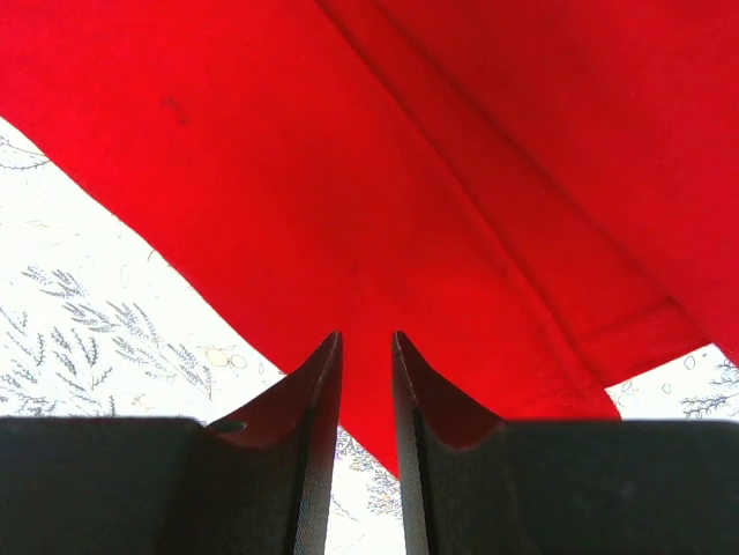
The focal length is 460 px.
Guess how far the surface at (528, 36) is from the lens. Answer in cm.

13.0 centimeters, roughly.

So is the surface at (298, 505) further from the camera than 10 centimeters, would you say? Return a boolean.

false

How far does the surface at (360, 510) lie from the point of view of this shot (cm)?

Depth: 26.7 centimeters.

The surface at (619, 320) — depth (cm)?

Somewhere near 17.4 centimeters.

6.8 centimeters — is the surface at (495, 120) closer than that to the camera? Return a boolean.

false

